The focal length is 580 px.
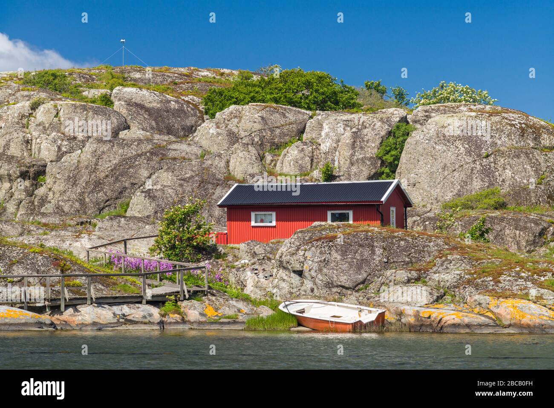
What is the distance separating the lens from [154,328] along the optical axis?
2886 centimetres

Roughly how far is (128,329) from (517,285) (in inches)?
769

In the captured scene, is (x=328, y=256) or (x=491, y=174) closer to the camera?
(x=328, y=256)

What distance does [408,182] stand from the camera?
52875 millimetres

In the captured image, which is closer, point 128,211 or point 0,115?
point 128,211

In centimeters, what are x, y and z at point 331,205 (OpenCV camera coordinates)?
(389, 14, 4112)

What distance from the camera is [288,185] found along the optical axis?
45.0 meters

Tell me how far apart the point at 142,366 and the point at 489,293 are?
17646 mm

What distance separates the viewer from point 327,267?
1308 inches

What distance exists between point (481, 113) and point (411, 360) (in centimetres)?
3901

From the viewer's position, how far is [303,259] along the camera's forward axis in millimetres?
33750

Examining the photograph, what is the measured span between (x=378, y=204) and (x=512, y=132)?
20.6 meters

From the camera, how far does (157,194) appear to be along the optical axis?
5172 cm

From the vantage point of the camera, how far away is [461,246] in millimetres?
33844

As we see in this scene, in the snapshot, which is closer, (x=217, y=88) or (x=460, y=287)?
(x=460, y=287)

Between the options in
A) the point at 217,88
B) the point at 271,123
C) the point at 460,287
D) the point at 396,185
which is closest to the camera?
the point at 460,287

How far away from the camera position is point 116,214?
5297 centimetres

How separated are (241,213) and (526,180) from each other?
2471 centimetres

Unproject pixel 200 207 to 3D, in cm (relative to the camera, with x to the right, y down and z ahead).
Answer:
(-550, 26, 4166)

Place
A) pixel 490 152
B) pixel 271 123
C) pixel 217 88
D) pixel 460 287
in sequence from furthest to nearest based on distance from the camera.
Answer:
pixel 217 88 > pixel 271 123 > pixel 490 152 > pixel 460 287

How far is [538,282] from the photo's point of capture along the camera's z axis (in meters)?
29.1

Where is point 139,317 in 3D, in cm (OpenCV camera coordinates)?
(-692, 570, 2916)

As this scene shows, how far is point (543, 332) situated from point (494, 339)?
9.45 ft
